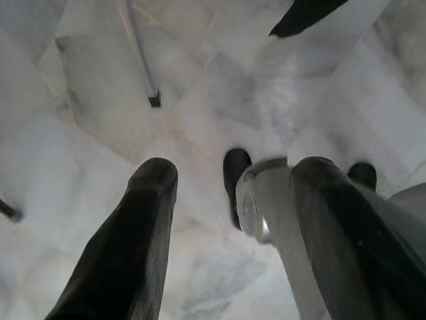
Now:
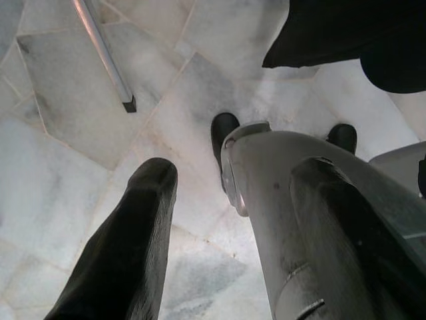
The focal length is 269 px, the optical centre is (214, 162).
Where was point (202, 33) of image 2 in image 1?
[224, 34]
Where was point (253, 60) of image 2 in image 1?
[273, 59]
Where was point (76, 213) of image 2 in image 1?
[98, 206]
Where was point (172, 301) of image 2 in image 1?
[188, 301]
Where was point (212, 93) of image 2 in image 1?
[233, 90]
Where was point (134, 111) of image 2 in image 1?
[159, 105]
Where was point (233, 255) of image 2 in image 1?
[251, 253]
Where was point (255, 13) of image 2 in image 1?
[275, 15]
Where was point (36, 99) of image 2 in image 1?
[67, 94]
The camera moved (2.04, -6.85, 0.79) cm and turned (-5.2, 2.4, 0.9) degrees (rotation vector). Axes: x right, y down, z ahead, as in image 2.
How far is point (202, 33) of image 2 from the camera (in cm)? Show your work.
In image 1: (224, 34)
Lens distortion: small
Corrected for the turn = (224, 34) rotated by (5.2, -2.4, -0.9) degrees = (211, 3)
Disparity in y = 3 − 33 = -30 px
Pixels from centre = 3 − 162 = -159 px
Depth = (focal length × move down − pixels from centre × move ahead) ÷ disparity = (269 × (-6.85) − (-159) × 0.79) ÷ (-30) = (-1842.65 − (-125.61)) ÷ (-30) = -1717.04 ÷ (-30) = 57.2 cm
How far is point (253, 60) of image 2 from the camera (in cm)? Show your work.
In image 1: (273, 59)
Lens distortion: small
Corrected for the turn = (273, 59) rotated by (5.2, -2.4, -0.9) degrees = (262, 30)
Disparity in y = 30 − 60 = -30 px
Pixels from centre = 30 − 162 = -132 px
Depth = (focal length × move down − pixels from centre × move ahead) ÷ disparity = (269 × (-6.85) − (-132) × 0.79) ÷ (-30) = (-1842.65 − (-104.28)) ÷ (-30) = -1738.37 ÷ (-30) = 57.9 cm
